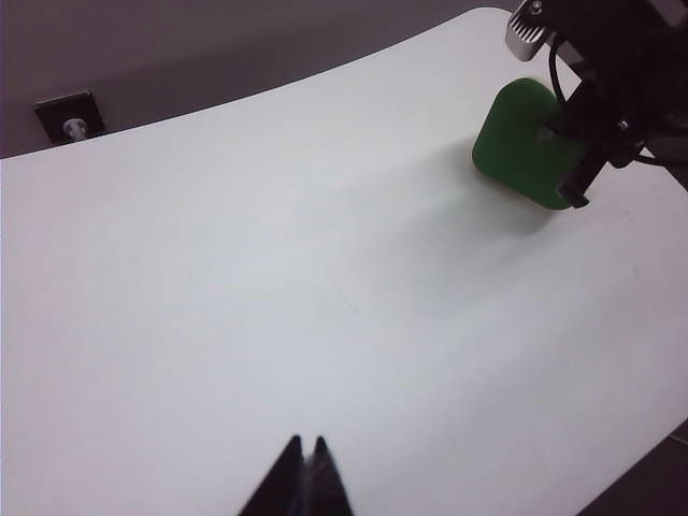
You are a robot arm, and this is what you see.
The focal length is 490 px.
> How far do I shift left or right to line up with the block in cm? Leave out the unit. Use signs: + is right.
14.8
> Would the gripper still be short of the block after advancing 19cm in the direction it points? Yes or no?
yes
